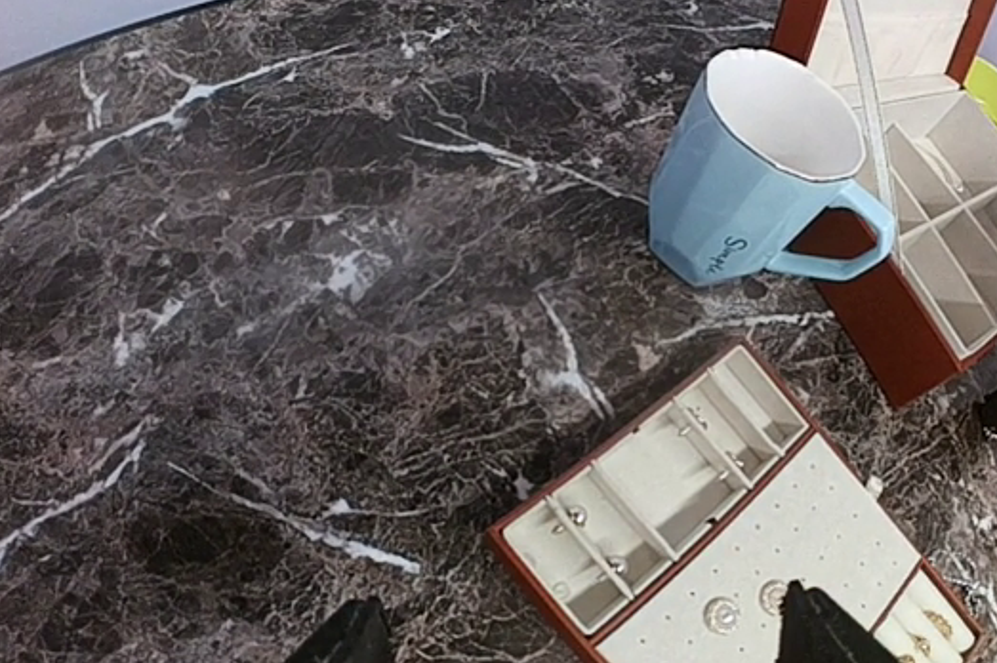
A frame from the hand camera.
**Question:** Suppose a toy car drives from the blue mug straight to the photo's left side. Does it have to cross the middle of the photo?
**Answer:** yes

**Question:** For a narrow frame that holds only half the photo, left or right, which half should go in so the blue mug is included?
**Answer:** right

